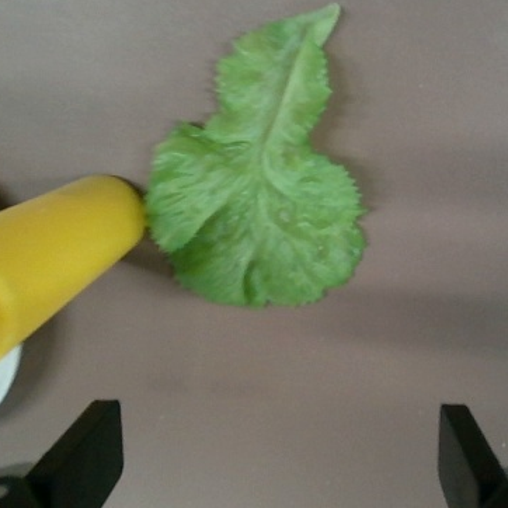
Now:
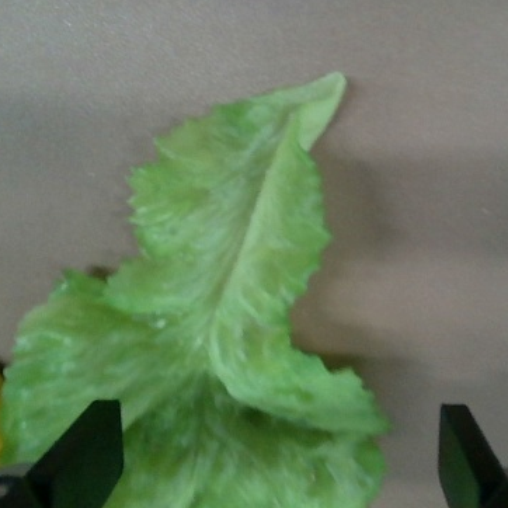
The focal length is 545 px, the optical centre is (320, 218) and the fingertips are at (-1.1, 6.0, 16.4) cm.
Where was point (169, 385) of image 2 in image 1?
[237, 188]
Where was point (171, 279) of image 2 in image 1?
[240, 124]
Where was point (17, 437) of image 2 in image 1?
[156, 210]
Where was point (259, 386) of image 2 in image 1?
[293, 177]
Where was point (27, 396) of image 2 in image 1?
[161, 187]
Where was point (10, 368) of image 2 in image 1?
[149, 173]
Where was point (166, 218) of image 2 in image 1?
[237, 88]
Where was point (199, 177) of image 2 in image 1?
[257, 65]
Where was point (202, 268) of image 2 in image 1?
[258, 119]
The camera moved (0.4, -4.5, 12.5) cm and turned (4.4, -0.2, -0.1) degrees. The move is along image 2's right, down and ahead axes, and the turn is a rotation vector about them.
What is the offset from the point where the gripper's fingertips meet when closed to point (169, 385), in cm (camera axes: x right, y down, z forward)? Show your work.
In image 1: (237, 188)
Lens distortion: small
Corrected for the turn = (237, 188) rotated by (-4.4, 0.2, 0.1) degrees = (239, 230)
Disparity in y = 230 - 385 = -155 px
Pixels from centre = 230 - 218 = 12 px
Depth = (focal length × move down - pixels from centre × move ahead) / disparity = (545 × (-4.5) - 12 × 12.5) / (-155) = (-2452.5 - 150) / (-155) = -2602.5 / (-155) = 16.8 cm
Right of the camera = (x - centre x) × depth / focal length = (169 - 320) × 16.8 / 545 = -4.7 cm
Down from the camera = (y - centre y) × depth / focal length = (385 - 218) × 16.8 / 545 = 5.1 cm
Offset = (right, down, depth) - fingertips = (-4.7, 5.1, 16.8) - (-1.1, 6.0, 16.4) = (-3.6, -0.9, 0.4) cm
Between the fingers? maybe
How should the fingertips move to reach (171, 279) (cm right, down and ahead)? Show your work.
In image 1: (240, 124)
Lens distortion: small
Corrected for the turn = (240, 124) rotated by (-4.4, 0.2, 0.1) degrees = (243, 167)
Disparity in y = 167 - 279 = -112 px
Pixels from centre = 167 - 218 = -51 px
Depth = (focal length × move down - pixels from centre × move ahead) / disparity = (545 × (-4.5) - (-51) × 12.5) / (-112) = (-2452.5 - (-637.5)) / (-112) = -1815 / (-112) = 16.2 cm
Right of the camera = (x - centre x) × depth / focal length = (171 - 320) × 16.2 / 545 = -4.4 cm
Down from the camera = (y - centre y) × depth / focal length = (279 - 218) × 16.2 / 545 = 1.8 cm
Offset = (right, down, depth) - fingertips = (-4.4, 1.8, 16.2) - (-1.1, 6.0, 16.4) = (-3.3, -4.2, -0.2) cm
Between the fingers? no
